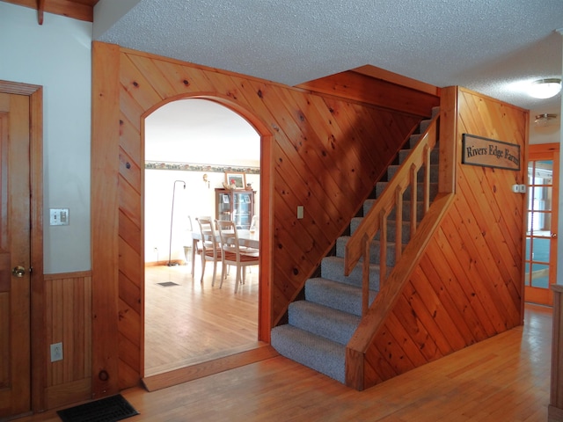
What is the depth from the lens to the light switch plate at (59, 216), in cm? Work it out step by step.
Opposite edges: (49, 216), (69, 216)
Actual size parallel to the image plane ≈ 11.9 cm
Apparent size = 69 - 49 = 20 px
Focal length ≈ 430 px
Depth = focal length * actual size / apparent size = 430 * 11.9 / 20 = 255.8 cm
